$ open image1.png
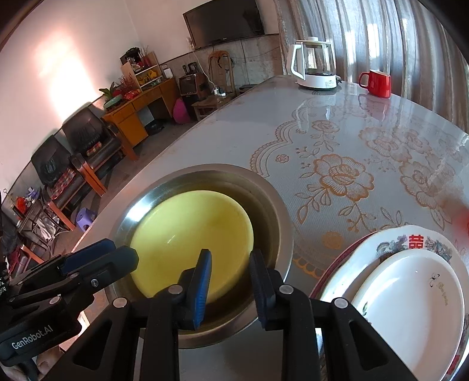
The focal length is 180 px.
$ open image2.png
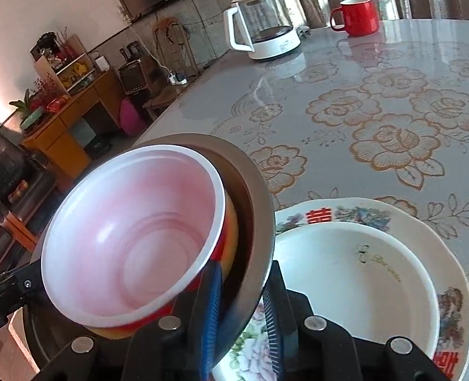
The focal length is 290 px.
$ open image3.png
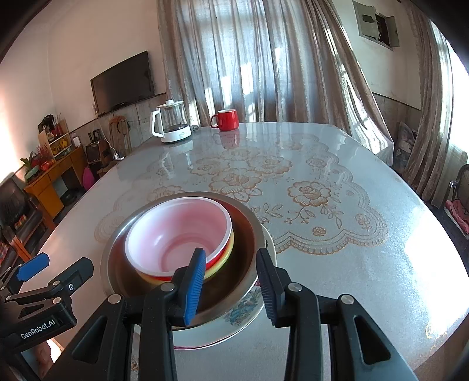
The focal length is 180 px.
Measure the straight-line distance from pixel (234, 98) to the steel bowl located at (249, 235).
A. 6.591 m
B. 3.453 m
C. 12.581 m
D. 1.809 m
D
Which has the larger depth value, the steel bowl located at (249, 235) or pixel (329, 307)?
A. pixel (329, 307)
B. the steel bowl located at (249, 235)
B
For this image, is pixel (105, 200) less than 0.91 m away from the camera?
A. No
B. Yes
B
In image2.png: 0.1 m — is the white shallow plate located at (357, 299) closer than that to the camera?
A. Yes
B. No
B
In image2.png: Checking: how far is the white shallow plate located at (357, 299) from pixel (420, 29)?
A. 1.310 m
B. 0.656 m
B
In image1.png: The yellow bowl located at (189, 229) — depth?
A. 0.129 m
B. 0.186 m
B
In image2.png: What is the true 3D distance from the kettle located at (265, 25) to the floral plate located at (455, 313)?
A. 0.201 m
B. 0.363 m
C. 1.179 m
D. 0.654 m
D
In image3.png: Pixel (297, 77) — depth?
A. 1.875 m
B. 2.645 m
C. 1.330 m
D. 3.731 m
C
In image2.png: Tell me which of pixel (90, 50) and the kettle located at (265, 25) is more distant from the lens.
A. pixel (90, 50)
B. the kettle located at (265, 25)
A
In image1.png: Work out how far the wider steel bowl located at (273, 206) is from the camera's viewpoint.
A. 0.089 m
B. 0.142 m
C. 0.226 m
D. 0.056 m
B
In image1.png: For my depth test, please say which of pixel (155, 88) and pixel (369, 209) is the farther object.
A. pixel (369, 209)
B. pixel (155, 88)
B
